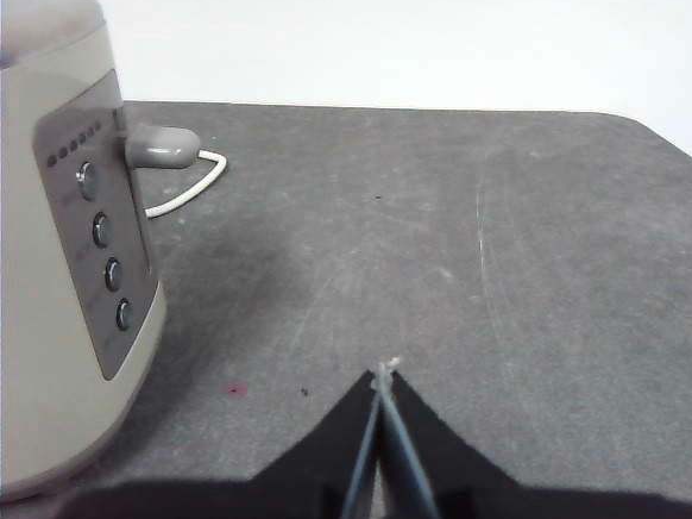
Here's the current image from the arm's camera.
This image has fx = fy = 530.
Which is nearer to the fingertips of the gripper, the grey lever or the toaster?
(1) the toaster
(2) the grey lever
(1)

